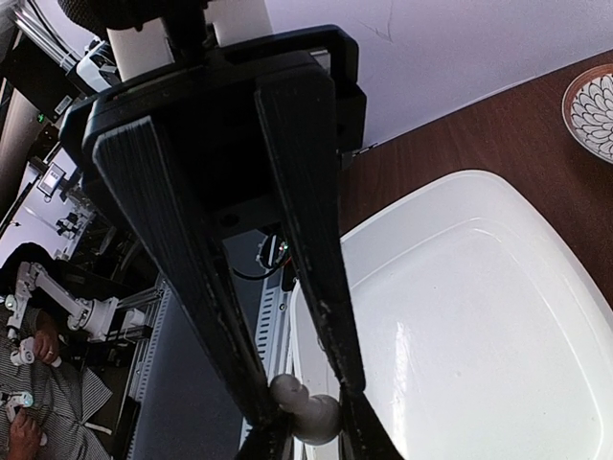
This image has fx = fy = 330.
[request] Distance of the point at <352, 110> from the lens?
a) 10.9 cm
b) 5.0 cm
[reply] a)
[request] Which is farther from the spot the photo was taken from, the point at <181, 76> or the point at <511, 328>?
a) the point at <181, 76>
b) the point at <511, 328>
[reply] b)
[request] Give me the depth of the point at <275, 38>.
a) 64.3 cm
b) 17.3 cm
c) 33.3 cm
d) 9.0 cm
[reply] d)
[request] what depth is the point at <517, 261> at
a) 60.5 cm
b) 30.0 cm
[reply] b)
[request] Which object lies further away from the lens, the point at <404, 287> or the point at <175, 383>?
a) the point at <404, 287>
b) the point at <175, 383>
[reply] b)
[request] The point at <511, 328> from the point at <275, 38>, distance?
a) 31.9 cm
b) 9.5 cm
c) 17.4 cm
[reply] a)
